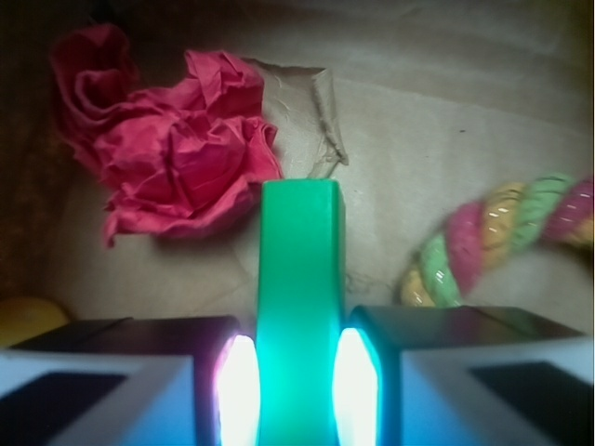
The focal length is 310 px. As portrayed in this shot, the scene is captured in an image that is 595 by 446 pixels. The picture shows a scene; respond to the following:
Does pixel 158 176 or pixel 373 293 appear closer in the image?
pixel 158 176

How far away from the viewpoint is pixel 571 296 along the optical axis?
8.2cm

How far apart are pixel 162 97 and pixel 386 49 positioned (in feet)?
0.230

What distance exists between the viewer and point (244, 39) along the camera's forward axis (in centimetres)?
10.0

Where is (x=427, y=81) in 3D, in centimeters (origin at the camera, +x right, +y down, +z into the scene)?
(4.5, -4.5, 9.2)

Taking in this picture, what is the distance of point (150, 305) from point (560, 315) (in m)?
0.127

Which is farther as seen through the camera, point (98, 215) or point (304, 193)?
point (98, 215)

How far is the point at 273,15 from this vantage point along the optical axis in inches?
3.85

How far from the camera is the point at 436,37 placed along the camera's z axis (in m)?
0.089

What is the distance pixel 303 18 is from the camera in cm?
9.6

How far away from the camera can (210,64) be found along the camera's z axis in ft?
0.249

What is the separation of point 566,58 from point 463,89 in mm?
34

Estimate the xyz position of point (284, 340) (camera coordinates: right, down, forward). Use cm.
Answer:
(0.0, 2.7, 7.2)

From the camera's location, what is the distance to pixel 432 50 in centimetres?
9.0

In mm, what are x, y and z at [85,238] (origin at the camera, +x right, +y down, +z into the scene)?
(-71, 4, 106)

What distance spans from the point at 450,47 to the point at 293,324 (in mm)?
94

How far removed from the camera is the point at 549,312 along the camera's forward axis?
83mm

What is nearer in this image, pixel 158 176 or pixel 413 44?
pixel 158 176

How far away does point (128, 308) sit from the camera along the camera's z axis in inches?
4.01

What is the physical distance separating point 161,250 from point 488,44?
122mm

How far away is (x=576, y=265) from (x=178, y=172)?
11.3 cm
